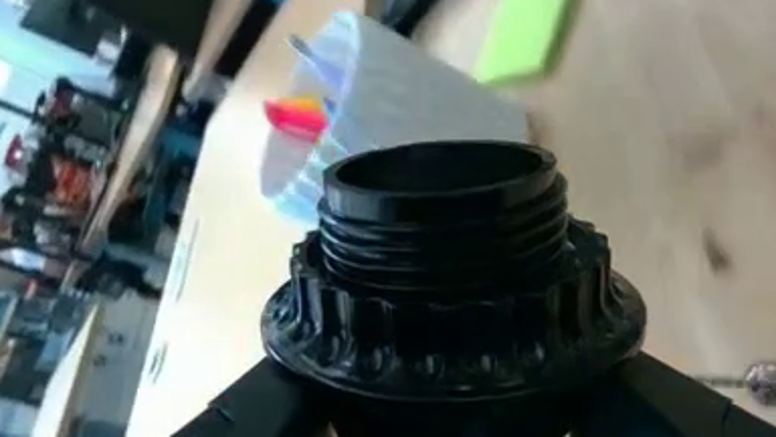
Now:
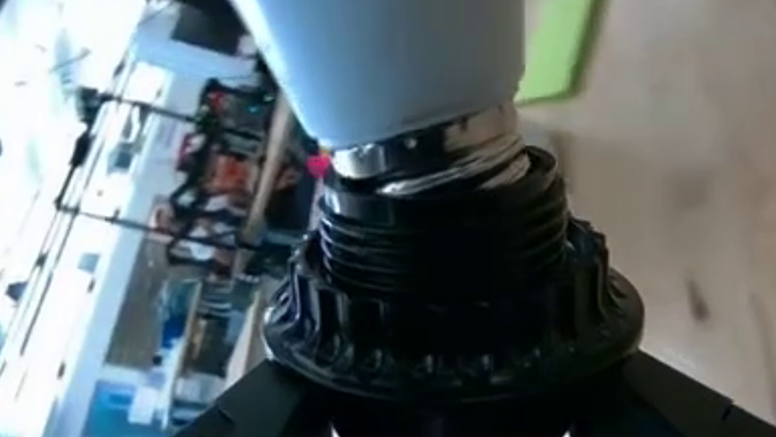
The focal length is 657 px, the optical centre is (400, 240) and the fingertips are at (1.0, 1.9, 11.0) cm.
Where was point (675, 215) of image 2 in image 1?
[684, 175]
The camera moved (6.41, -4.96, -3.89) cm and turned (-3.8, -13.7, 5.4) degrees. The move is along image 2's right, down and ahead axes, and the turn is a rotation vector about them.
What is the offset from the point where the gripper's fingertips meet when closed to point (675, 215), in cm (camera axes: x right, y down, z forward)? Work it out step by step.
Match in image 1: (684, 175)
Lens distortion: small
Corrected for the turn = (684, 175) rotated by (3.8, 13.7, -5.4) degrees = (890, 78)
Shift in x = 890 - 675 = 215 px
Pixels from centre = 890 - 400 = 490 px
Depth = (focal length * move right - pixels from centre * move ahead) / shift = (657 * 6.41 - 490 * (-3.89)) / 215 = (4211.37 - (-1906.1)) / 215 = 6117.47 / 215 = 28.5 cm
Right of the camera = (x - centre x) * depth / focal length = (675 - 400) * 28.5 / 657 = 11.9 cm
Down from the camera = (y - centre y) * depth / focal length = (215 - 240) * 28.5 / 657 = -1.1 cm
From the fingertips = (right, down, depth) - fingertips = (11.9, -1.1, 28.5) - (1.0, 1.9, 11.0) = (10.9, -3.0, 17.5) cm
If I closed now, would that point be between the fingertips? no
